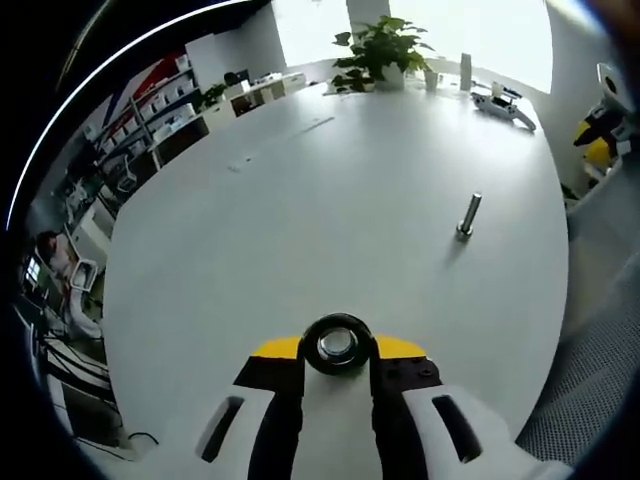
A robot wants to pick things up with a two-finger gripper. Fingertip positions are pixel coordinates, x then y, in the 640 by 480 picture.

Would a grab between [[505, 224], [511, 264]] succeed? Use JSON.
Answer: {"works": false, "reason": "misses"}

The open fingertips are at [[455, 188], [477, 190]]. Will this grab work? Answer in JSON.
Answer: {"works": false, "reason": "misses"}

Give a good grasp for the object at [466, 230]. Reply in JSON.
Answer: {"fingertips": [[455, 211], [483, 224]]}

